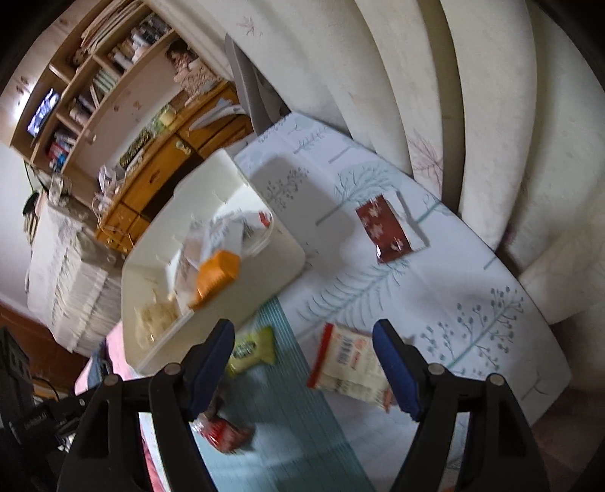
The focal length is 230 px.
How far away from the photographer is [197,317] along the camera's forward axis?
0.22 m

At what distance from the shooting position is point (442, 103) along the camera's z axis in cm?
11.7

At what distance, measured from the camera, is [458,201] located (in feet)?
0.73

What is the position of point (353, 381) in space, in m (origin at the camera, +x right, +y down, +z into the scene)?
(0.047, 0.114, 0.194)

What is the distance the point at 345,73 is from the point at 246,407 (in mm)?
390

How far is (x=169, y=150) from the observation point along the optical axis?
906 millimetres

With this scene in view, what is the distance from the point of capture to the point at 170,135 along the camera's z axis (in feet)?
2.80

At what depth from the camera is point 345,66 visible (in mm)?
164

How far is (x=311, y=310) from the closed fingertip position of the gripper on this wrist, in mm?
125

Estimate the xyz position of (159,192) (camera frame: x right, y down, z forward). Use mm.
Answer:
(-919, -436, 1222)

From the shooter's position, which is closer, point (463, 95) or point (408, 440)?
point (463, 95)

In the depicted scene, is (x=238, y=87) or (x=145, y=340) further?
(x=238, y=87)

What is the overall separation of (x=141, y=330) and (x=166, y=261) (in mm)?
186

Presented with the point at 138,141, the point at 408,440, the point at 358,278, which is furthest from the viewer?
the point at 138,141

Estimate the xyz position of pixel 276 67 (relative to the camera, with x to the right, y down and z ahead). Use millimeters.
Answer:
(-53, -379, 335)

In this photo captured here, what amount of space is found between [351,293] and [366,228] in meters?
0.07

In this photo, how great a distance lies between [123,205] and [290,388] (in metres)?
1.31

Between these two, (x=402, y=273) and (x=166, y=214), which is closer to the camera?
(x=402, y=273)

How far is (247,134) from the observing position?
1.03 metres

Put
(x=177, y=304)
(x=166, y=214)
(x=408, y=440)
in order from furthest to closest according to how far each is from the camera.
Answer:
(x=166, y=214), (x=177, y=304), (x=408, y=440)

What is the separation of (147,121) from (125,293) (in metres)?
1.44

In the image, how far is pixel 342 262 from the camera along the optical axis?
0.26 m

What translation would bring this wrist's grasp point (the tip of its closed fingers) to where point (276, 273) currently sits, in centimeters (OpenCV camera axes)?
(-2.9, -2.3, 11.2)

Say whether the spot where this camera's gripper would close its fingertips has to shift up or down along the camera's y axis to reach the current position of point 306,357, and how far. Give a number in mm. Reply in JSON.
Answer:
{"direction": "down", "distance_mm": 67}

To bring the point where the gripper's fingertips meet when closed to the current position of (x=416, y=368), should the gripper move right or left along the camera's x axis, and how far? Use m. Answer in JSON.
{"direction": "right", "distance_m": 0.040}

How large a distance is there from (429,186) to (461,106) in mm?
122

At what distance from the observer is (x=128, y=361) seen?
0.837 feet
